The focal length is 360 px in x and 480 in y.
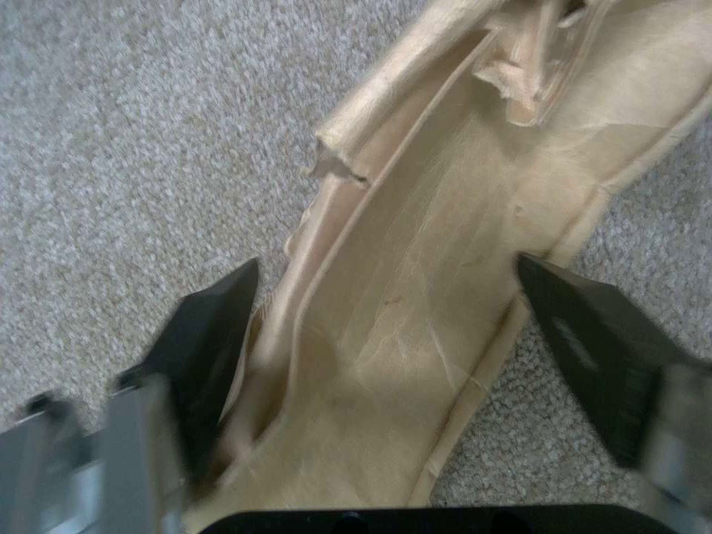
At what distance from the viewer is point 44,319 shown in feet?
0.512

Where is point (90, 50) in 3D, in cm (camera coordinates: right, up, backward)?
(-11.6, 7.0, -15.3)

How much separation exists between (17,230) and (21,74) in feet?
0.168

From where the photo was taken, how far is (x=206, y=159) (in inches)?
5.88

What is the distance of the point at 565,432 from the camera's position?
137 millimetres

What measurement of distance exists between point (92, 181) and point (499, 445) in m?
0.189

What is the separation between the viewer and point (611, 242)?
0.454 ft

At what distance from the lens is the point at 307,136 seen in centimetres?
14.6

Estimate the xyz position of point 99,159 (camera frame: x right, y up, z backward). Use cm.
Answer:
(-11.2, 3.5, -15.3)

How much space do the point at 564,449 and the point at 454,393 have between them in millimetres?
43

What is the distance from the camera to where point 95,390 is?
15.3 centimetres

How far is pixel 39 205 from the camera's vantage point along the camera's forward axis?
15.6 centimetres

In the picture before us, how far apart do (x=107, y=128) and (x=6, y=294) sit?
0.072 m

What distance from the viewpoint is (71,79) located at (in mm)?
154
